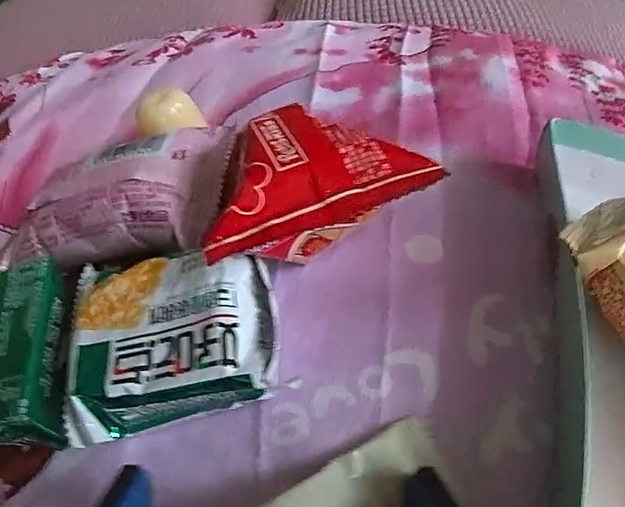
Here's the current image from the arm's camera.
Operator: depth from camera for point <557, 102>
Use m.
Robot: ~0.221 m
Operator: depth from camera for point <333, 66>
Use m.
Robot: ~0.252 m
Operator: depth from camera for point <124, 204>
Use m.
Robot: ~0.152 m
Operator: depth from camera for point <327, 170>
Use m.
Robot: ~0.134 m
Operator: depth from camera for point <545, 137>
Use m.
Robot: ~0.168 m
Operator: depth from camera for point <442, 33>
Use m.
Robot: ~0.281 m
Operator: I want to know how far point <612, 440> is from the camera. Use m.
Robot: ~0.113 m
Operator: how far away is point <557, 102> from point <124, 204>
Use m.
Robot: ~0.229 m
